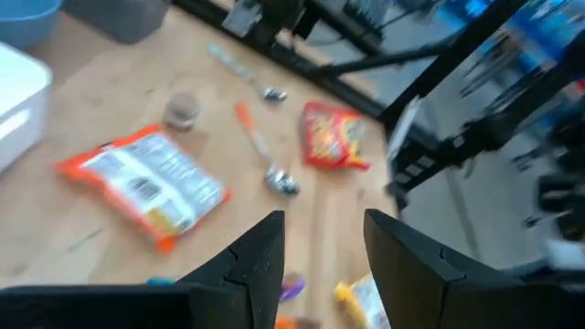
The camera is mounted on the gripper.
Prompt: am i left of the small shaker near column 181, row 112
Response: nope

Prompt: What is the depth value of the small shaker near column 181, row 112?
Response: around 38cm

